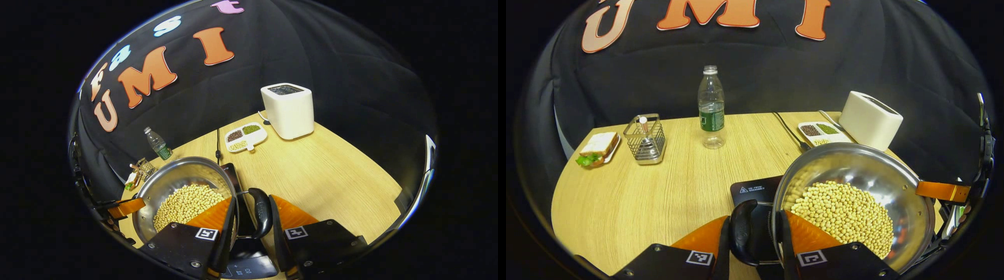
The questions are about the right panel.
the black induction cooktop located at column 754, row 191 distance from lens: 0.24 m
the steel pot located at column 860, row 171 camera depth: 0.24 m
spatial distance the black induction cooktop located at column 754, row 191 to the wooden table located at column 674, row 191: 0.17 m
farther from camera (the spot at pixel column 854, row 232 vs the wooden table located at column 674, row 191): The wooden table located at column 674, row 191
the spot at pixel column 743, row 92-the spot at pixel column 733, row 218 closer to camera: The spot at pixel column 733, row 218
camera-to-spot at pixel column 776, row 202 distance: 0.14 m
